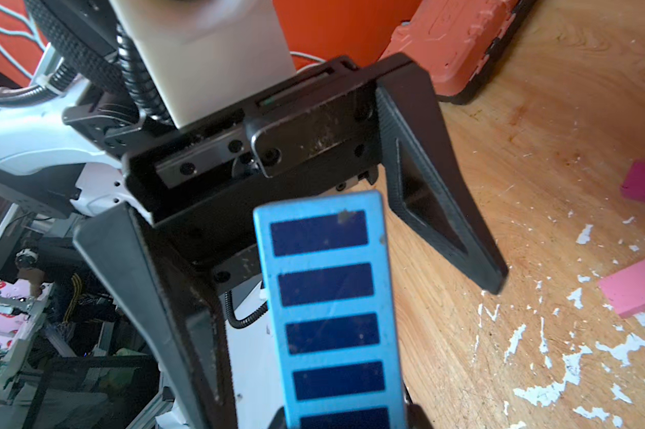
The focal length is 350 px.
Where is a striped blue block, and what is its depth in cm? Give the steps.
Location: (331, 322)
Opposite edges: (274, 332), (394, 318)
Size in the image = sqrt((394 - 274)^2 + (332 - 318)^2) = 121 px
Actual size ≈ 2.9 cm
Depth = focal length * actual size / size in the image = 350 * 2.9 / 121 = 8.4 cm
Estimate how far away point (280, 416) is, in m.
0.088
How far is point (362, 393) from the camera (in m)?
0.084
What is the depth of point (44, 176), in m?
0.333
